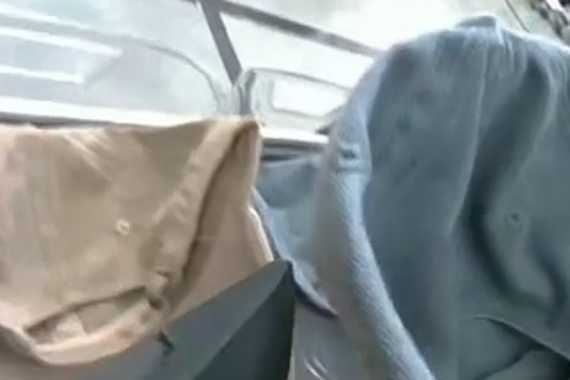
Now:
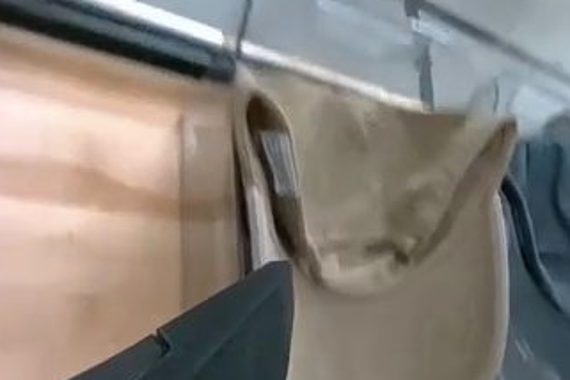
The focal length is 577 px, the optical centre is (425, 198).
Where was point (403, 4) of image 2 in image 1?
[201, 8]
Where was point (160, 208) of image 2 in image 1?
out of view
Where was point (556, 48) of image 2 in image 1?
[374, 29]
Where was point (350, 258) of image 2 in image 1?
[99, 316]
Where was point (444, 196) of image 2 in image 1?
[188, 222]
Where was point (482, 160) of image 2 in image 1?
[224, 174]
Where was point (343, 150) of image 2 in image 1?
[69, 192]
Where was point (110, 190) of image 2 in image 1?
out of view
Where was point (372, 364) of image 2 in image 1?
out of view
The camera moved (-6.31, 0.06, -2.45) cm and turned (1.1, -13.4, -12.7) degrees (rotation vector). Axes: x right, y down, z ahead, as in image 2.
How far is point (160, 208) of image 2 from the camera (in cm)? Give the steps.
Match in image 1: out of view, so can't triangulate
Depth by eye ~ 31.9 cm
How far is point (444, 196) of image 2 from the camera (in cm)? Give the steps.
Match in image 1: (188, 222)
Lens distortion: small
Without the rotation = (188, 222) rotated by (-1.1, 13.4, 12.7) degrees = (333, 196)
Shift in x = 333 - 444 = -111 px
Pixels from centre = 333 - 425 = -92 px
Depth = (focal length * move right - pixels from centre * move ahead) / shift = (577 * (-6.31) - (-92) * (-2.45)) / (-111) = (-3640.87 - 225.4) / (-111) = -3866.27 / (-111) = 34.8 cm
